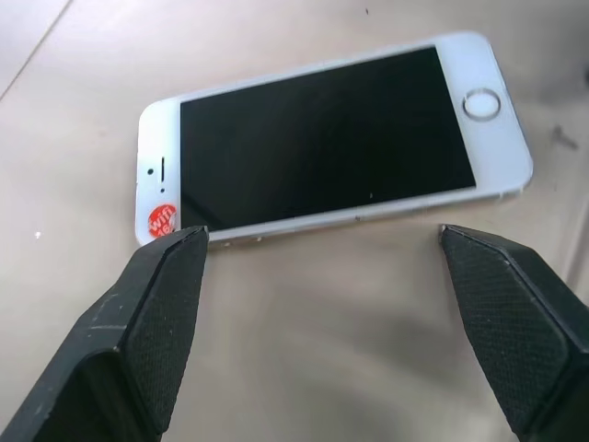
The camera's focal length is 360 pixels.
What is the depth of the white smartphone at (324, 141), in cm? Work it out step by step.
Real size: about 11.9 cm
Endpoints: (137, 174), (513, 108)
Size in pixels = sqrt((513 - 137)^2 + (174 - 108)^2) = 382 px
Distance from the camera = focal length * real size / size in pixels = 360 * 11.9 / 382 = 11.2 cm
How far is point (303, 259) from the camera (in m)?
0.106
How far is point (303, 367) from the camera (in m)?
0.095
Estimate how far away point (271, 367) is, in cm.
9.6
